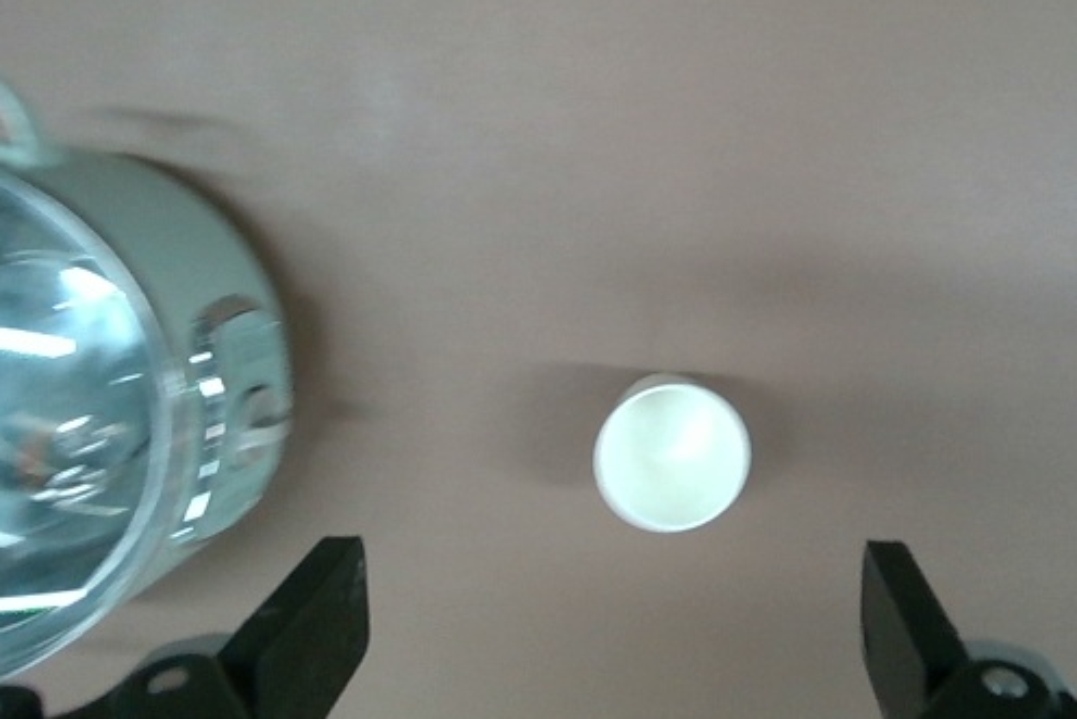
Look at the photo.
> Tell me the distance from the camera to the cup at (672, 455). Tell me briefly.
Maybe 446 millimeters.
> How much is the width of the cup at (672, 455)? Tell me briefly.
Close to 78 millimeters.
